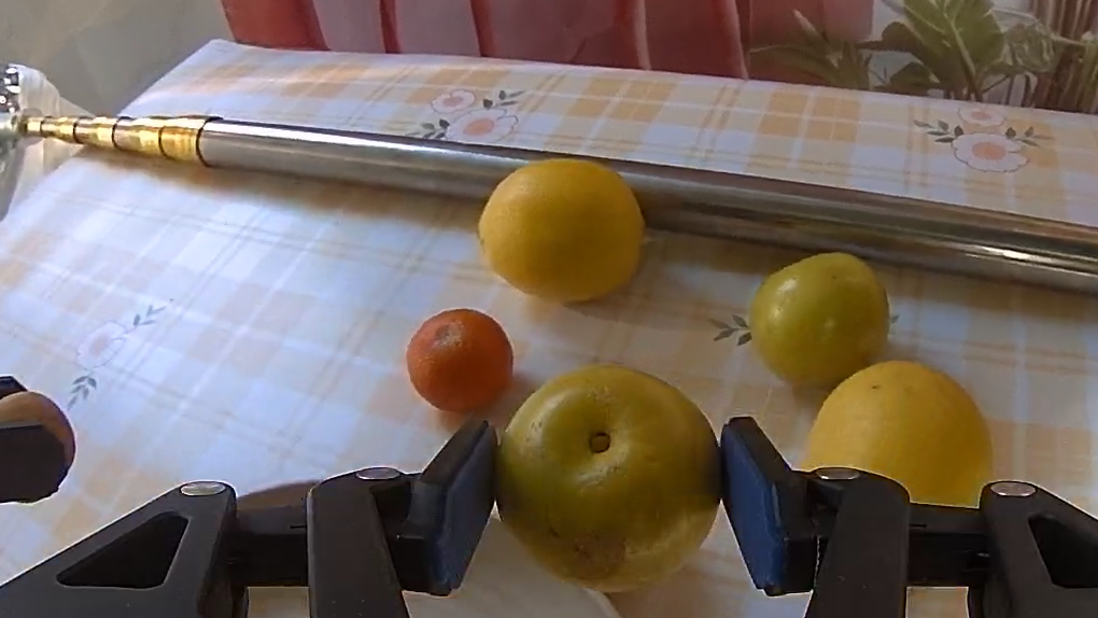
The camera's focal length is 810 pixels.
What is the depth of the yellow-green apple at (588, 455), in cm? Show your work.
Real span: about 3.8 cm
Opposite edges: (529, 396), (689, 556)
Span in the image = sqrt((689 - 529)^2 + (556 - 396)^2) = 226 px
Depth = focal length * real span / span in the image = 810 * 3.8 / 226 = 13.6 cm
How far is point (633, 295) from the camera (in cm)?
32.3
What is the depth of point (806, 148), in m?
0.390
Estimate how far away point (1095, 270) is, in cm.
27.3
